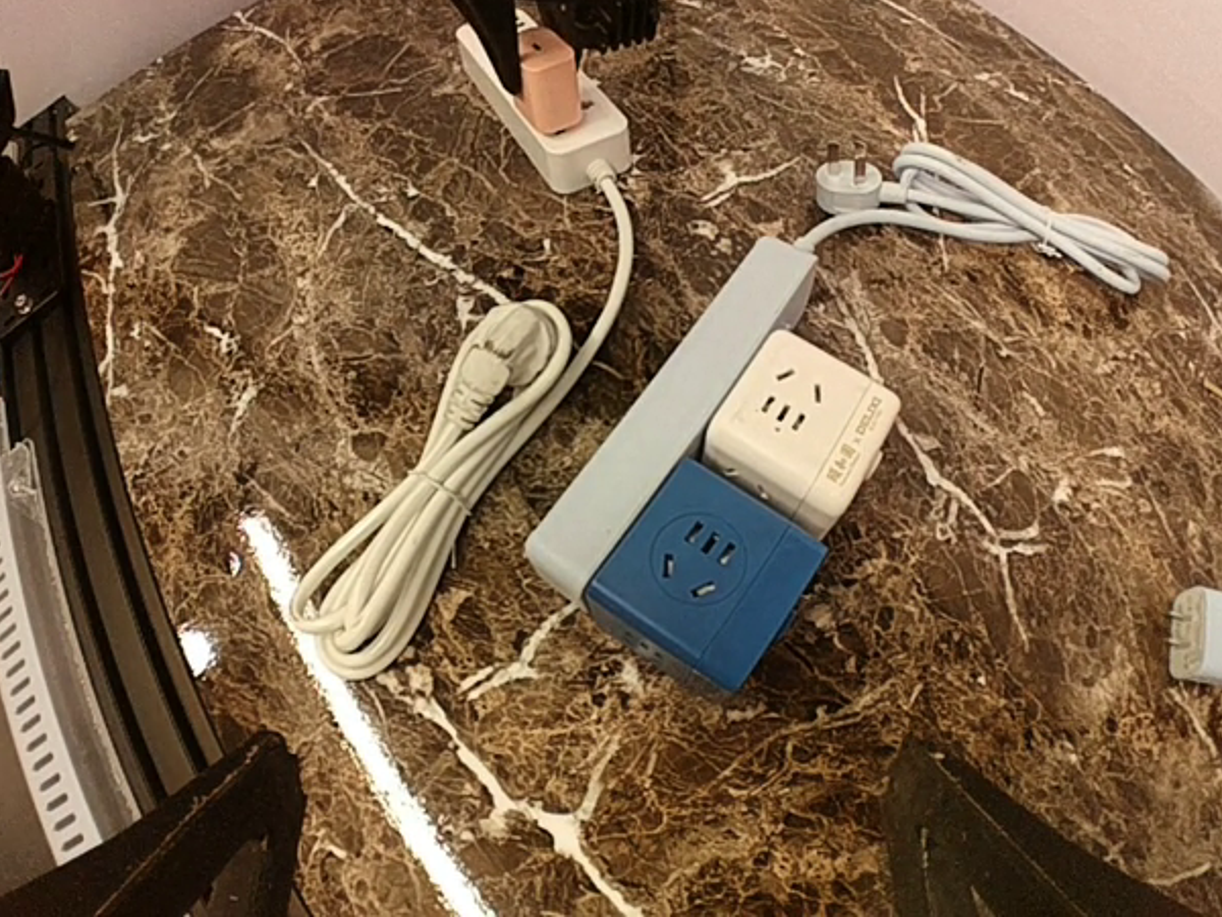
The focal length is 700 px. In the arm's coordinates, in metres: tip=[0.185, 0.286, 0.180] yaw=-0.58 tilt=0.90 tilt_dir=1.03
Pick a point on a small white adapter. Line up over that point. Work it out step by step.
Small white adapter: pixel (801, 426)
Going straight down, the gripper lands at: (618, 760)
Gap right in the image: about 0.067 m
Gap up in the image: about 0.111 m
Image right, in the arm's axes = (cos(yaw), sin(yaw)) = (cos(-0.58), sin(-0.58)) = (0.836, -0.548)
Image up, in the arm's axes = (-sin(yaw), cos(yaw)) = (0.548, 0.836)
Move = gap right * image right + gap up * image up = 0.067 * (0.836, -0.548) + 0.111 * (0.548, 0.836) = (0.117, 0.056) m
Target = tip + move = (0.185, 0.286) + (0.117, 0.056) = (0.302, 0.342) m
Length of the move = sqrt(0.117^2 + 0.056^2) = 0.130 m
Lined up already (within 0.02 m)? 0.130 >= 0.02, so no
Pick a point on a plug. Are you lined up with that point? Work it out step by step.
Plug: pixel (701, 585)
Going straight down, the gripper lands at: (618, 760)
Gap right in the image: about 0.028 m
Gap up in the image: about 0.056 m
Image right, in the arm's axes = (cos(yaw), sin(yaw)) = (cos(-0.58), sin(-0.58)) = (0.836, -0.548)
Image up, in the arm's axes = (-sin(yaw), cos(yaw)) = (0.548, 0.836)
Move = gap right * image right + gap up * image up = 0.028 * (0.836, -0.548) + 0.056 * (0.548, 0.836) = (0.054, 0.031) m
Target = tip + move = (0.185, 0.286) + (0.054, 0.031) = (0.239, 0.317) m
Length of the move = sqrt(0.054^2 + 0.031^2) = 0.062 m
Lined up (within 0.02 m)? 0.062 >= 0.02, so no
